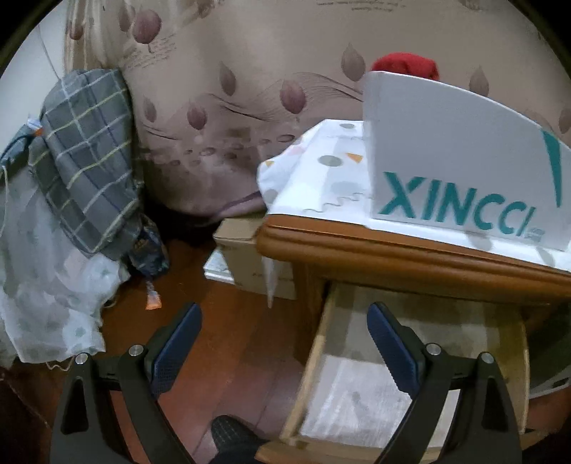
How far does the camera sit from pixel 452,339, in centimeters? approximately 26.5 cm
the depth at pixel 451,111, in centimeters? approximately 9.0 cm
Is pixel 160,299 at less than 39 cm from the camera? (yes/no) no
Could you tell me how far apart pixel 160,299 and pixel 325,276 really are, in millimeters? approximately 736 mm
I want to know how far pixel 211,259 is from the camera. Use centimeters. approximately 78.7 cm
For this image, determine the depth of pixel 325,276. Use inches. approximately 9.2 in
